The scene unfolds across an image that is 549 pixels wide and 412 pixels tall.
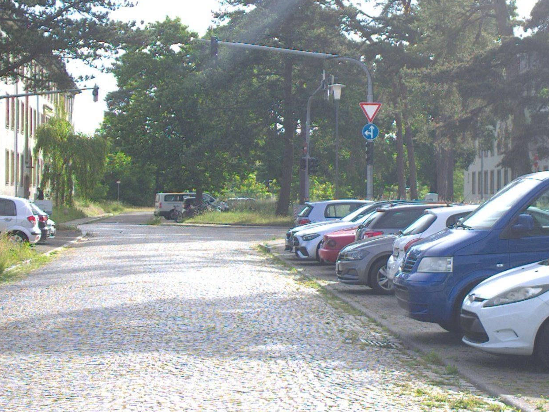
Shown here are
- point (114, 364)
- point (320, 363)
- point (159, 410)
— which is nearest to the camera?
point (159, 410)

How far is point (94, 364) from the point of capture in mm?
13460

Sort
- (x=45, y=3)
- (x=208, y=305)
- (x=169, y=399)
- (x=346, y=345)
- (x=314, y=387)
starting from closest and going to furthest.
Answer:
(x=169, y=399) < (x=314, y=387) < (x=346, y=345) < (x=208, y=305) < (x=45, y=3)

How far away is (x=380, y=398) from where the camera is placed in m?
12.0

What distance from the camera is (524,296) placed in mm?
14287

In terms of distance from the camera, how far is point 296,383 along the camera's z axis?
42.2 feet

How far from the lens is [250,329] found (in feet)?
58.1

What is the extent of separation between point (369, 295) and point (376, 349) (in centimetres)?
848

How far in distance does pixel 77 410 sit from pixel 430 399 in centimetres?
303

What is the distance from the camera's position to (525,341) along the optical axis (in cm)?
1413

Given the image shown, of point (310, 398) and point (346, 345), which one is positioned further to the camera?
point (346, 345)

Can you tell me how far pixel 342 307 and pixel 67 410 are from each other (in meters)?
11.6

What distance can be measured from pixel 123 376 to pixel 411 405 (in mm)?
2672

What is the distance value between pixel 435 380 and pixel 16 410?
4454 mm

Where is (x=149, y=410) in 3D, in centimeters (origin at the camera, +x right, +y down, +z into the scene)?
(-90, 146, 1085)

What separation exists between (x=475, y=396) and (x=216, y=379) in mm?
2195

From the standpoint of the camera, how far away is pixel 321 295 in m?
24.7

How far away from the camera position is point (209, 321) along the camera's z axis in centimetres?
1829

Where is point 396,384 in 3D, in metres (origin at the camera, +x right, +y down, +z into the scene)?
(1.06, 1.54, 13.16)

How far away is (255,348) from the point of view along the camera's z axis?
15.7 meters

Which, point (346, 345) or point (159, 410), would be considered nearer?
point (159, 410)

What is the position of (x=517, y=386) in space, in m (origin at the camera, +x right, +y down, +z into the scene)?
(2.13, 1.57, 13.26)

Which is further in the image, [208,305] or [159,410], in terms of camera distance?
[208,305]
